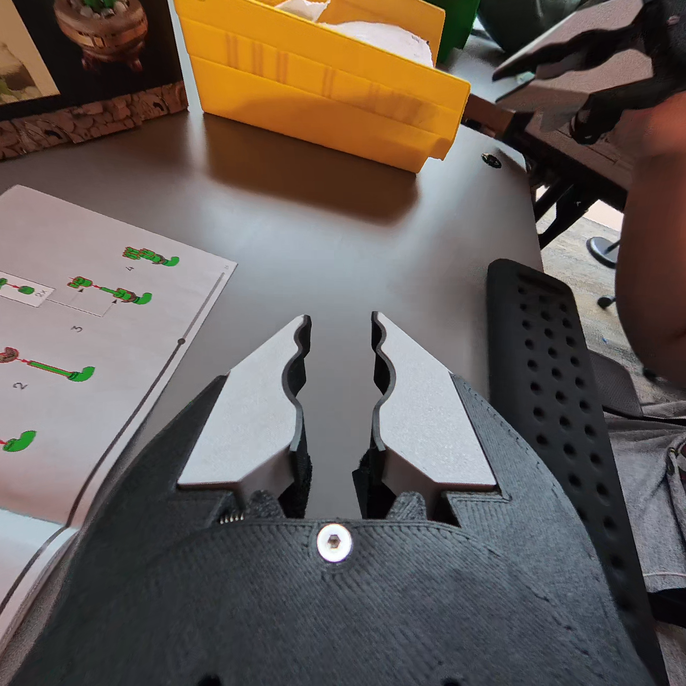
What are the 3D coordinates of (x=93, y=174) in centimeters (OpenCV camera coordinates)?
(-21.4, -14.5, 24.8)

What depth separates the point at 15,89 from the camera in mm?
212

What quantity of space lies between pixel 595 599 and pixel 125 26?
420mm

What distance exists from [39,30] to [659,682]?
56.8cm

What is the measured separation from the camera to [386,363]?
0.100m

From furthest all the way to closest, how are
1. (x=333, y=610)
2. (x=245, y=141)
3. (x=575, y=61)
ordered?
(x=245, y=141), (x=575, y=61), (x=333, y=610)

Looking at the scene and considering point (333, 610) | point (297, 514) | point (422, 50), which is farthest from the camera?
point (422, 50)

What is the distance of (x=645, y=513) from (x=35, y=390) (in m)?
0.436

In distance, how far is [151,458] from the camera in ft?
0.226

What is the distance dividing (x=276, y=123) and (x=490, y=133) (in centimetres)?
45.5

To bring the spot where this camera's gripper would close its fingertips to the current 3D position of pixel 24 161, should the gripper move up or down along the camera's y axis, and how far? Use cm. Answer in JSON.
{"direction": "up", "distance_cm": 13.4}

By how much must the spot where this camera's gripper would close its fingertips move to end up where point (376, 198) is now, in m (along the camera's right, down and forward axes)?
(0.039, -0.152, 0.179)

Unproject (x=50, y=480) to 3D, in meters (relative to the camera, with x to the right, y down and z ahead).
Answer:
(-0.150, 0.071, 0.148)

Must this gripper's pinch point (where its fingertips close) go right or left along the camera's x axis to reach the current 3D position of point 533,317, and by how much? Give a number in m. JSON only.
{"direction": "right", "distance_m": 0.183}

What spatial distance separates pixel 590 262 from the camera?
173.5cm

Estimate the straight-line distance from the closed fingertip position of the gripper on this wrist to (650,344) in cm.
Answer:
38.3

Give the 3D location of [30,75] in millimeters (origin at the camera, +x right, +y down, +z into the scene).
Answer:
(-232, -199, 214)

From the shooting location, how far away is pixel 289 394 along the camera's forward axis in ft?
0.287

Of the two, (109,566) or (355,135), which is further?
(355,135)

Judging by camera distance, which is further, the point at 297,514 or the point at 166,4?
the point at 166,4

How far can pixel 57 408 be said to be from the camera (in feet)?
0.536

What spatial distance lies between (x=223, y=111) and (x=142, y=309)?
0.261 m

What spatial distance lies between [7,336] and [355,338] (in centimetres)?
22.4

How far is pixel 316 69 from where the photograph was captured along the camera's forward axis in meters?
0.281

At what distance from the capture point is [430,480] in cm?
6.4

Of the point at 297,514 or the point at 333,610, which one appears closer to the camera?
the point at 333,610

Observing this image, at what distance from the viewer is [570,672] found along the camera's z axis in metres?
0.038
